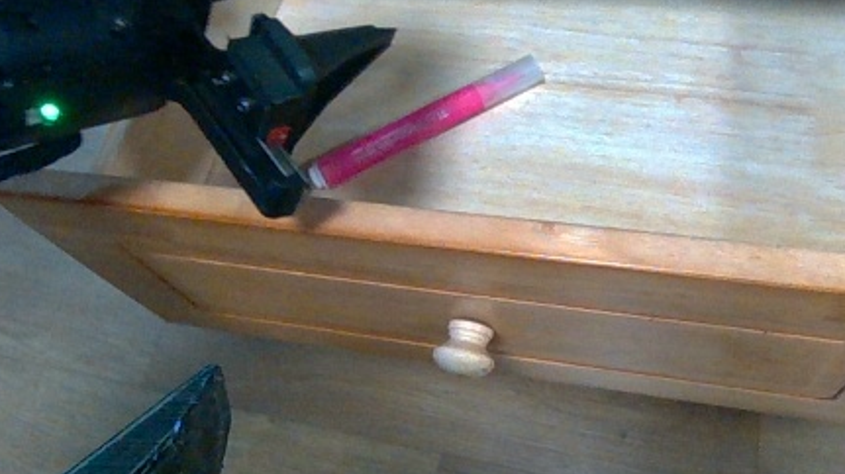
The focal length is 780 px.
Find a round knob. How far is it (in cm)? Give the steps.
Pixel: (463, 357)
Endpoints: (461, 375), (468, 320)
Apparent size = sqrt((468 - 461)**2 + (375 - 320)**2) = 55 px
Physical size ~ 2.1 cm
Depth = focal length * physical size / apparent size = 780 * 2.1 / 55 = 29.8 cm
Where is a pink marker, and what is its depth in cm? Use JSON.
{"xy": [467, 102], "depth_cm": 40.3}
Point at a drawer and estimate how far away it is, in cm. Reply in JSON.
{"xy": [720, 212], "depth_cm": 36.1}
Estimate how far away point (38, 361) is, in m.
0.720
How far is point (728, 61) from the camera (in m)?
0.400
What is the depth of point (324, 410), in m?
0.648
